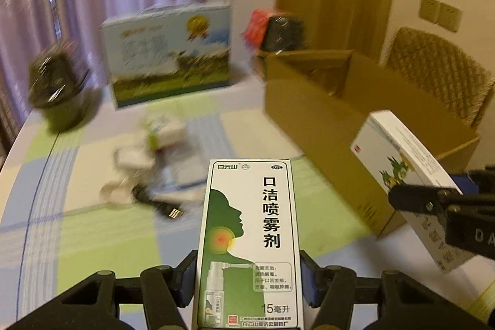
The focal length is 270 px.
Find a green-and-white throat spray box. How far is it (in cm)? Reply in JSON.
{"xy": [249, 275], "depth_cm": 12.9}
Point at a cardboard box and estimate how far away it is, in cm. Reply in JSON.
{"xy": [320, 95], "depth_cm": 33.6}
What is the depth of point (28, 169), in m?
0.392
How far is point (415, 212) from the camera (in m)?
0.150
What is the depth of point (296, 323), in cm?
11.6
